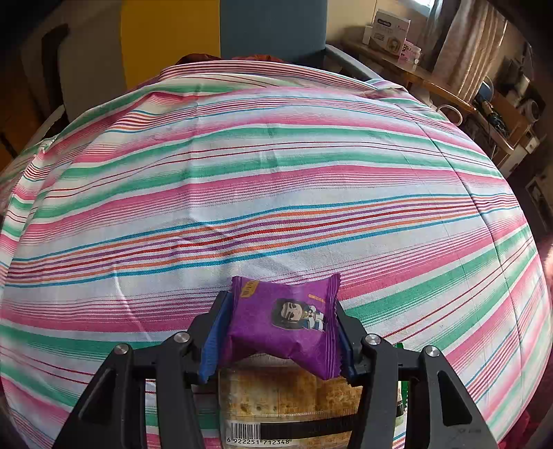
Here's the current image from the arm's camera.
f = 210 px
- The surface at (345, 79): less than 100 millimetres from camera? Return a boolean.
- false
- How far from the camera would you say the purple snack pouch located at (280, 321) is? No need to be exact.
- about 85 millimetres
- which one is more distant the surface at (373, 174) or the surface at (287, 412)
- the surface at (373, 174)
- How far does the camera sit from the surface at (351, 178)? No need to be exact.
- about 169 millimetres
- Which is the more faraway one, the surface at (198, 173) or the surface at (291, 68)?
- the surface at (291, 68)
